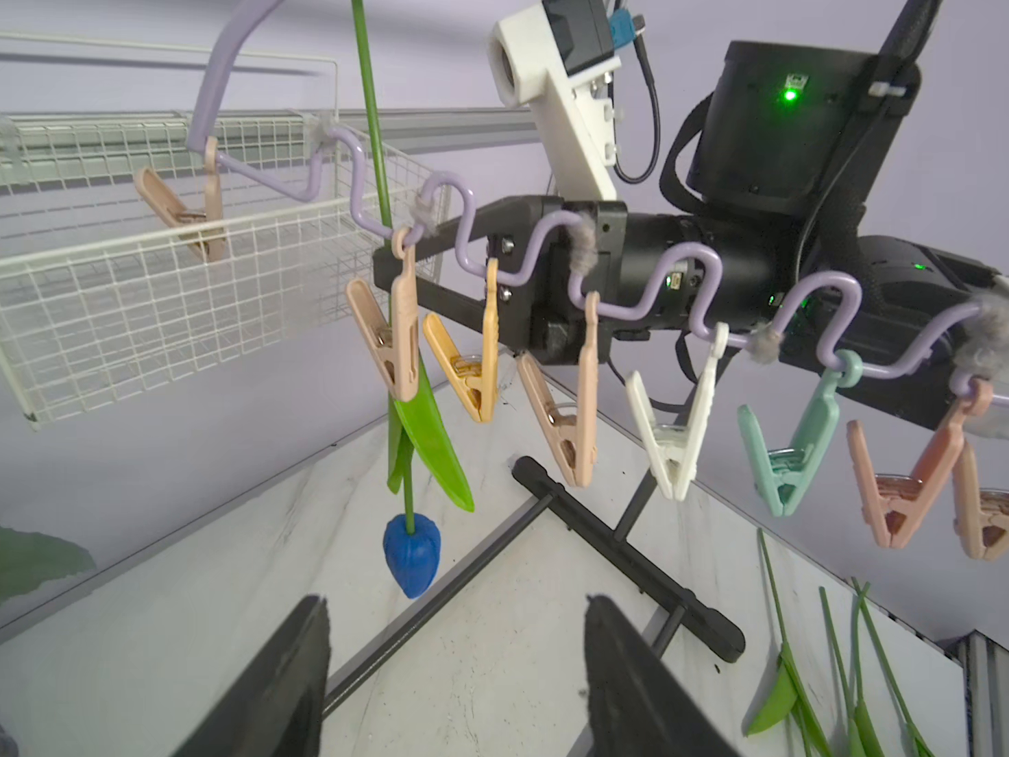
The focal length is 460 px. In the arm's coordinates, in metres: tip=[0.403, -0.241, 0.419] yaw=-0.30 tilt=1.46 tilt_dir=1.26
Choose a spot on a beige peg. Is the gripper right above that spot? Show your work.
Beige peg: at (396, 331)
Spot straight below the gripper: below the picture
Error right in the picture: about -0.029 m
Error up in the picture: about 0.133 m
Picture right, in the arm's axes = (cos(yaw), sin(yaw)) = (cos(-0.30), sin(-0.30)) = (0.955, -0.296)
Picture up, in the arm's axes = (-sin(yaw), cos(yaw)) = (0.296, 0.955)
Move = error right * picture right + error up * picture up = -0.029 * (0.955, -0.296) + 0.133 * (0.296, 0.955) = (0.012, 0.136) m
Goal = tip + move = (0.403, -0.241) + (0.012, 0.136) = (0.415, -0.105) m
Length of the move = sqrt(0.012^2 + 0.136^2) = 0.137 m
Lined up (within 0.02 m)? 0.137 >= 0.02, so no
